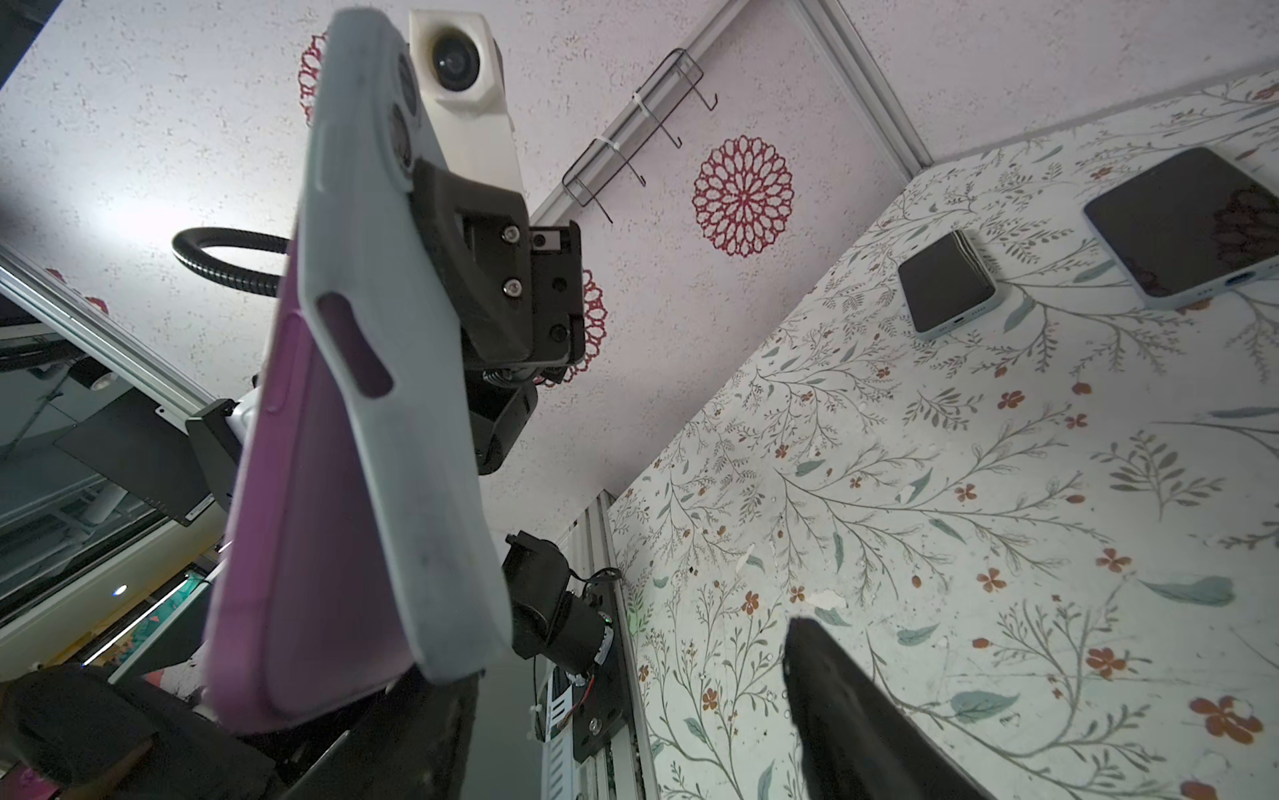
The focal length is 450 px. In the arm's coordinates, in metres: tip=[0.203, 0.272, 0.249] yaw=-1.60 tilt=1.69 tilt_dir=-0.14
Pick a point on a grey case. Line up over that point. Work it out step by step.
Grey case: at (422, 486)
Spot straight below the gripper: (631, 644)
Error right in the picture ≈ 0.005 m, ignoring height (the point only appears left of the landing spot because of the viewpoint)
Error up in the picture ≈ -0.012 m, ignoring height (the point only appears above the landing spot because of the viewpoint)
Picture right, in the arm's axes = (cos(yaw), sin(yaw)) = (cos(-1.60), sin(-1.60)) = (-0.029, -1.000)
Picture up, in the arm's axes = (-sin(yaw), cos(yaw)) = (1.000, -0.029)
Move = error right · picture right + error up · picture up = 0.005 · (-0.029, -1.000) + (-0.012) · (1.000, -0.029) = (-0.012, -0.005) m
New position = tip + move = (0.203, 0.272) + (-0.012, -0.005) = (0.191, 0.267) m
Distance to move = √((-0.012)² + (-0.005)²) = 0.013 m
Already lined up (within 0.02 m)? 0.013 < 0.02, so yes
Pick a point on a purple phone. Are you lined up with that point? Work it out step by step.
Purple phone: at (298, 499)
Spot straight below the gripper: (631, 644)
Error right in the picture ≈ -0.007 m
Error up in the picture ≈ -0.015 m, ignoring height (the point only appears above the landing spot because of the viewpoint)
Picture right, in the arm's axes = (cos(yaw), sin(yaw)) = (cos(-1.60), sin(-1.60)) = (-0.029, -1.000)
Picture up, in the arm's axes = (-sin(yaw), cos(yaw)) = (1.000, -0.029)
Move = error right · picture right + error up · picture up = -0.007 · (-0.029, -1.000) + (-0.015) · (1.000, -0.029) = (-0.015, 0.007) m
New position = tip + move = (0.203, 0.272) + (-0.015, 0.007) = (0.188, 0.279) m
Distance to move = √((-0.015)² + 0.007²) = 0.017 m
Lined up (within 0.02 m)? 0.017 < 0.02, so yes
